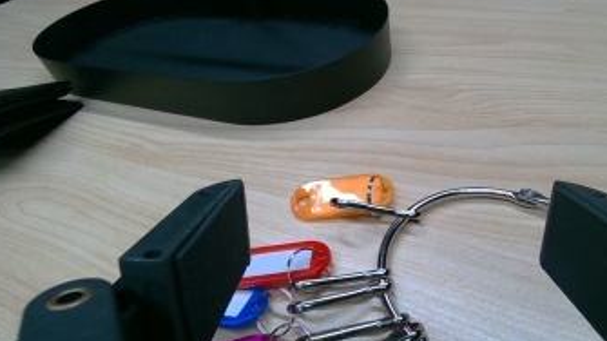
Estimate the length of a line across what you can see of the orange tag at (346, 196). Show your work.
Real size: about 4.8 cm
Edges: (292, 202), (393, 191)
Apparent size = sqrt((393 - 292)^2 + (202 - 191)^2) = 102 px
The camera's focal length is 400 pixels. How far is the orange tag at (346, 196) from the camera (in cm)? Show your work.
Depth = focal length * real size / apparent size = 400 * 4.8 / 102 = 18.8 cm
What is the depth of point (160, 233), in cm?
7.3
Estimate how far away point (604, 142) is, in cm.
19.4
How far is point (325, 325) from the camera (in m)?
0.141
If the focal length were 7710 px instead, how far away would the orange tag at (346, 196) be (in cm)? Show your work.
Depth = focal length * real size / apparent size = 7710 * 4.8 / 102 = 362.8 cm
